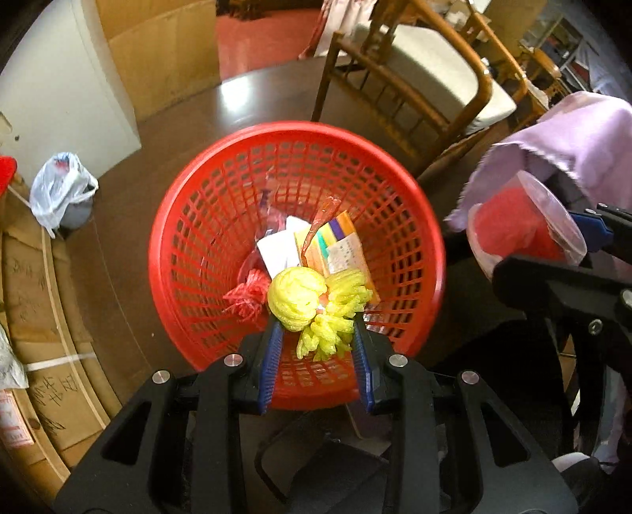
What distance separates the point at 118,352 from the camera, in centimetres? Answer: around 54.6 centimetres
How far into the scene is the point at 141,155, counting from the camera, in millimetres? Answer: around 752 millimetres
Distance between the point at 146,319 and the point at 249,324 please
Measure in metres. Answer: around 0.589 metres
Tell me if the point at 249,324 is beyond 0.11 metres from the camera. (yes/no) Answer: yes
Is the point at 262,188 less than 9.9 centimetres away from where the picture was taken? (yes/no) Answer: no
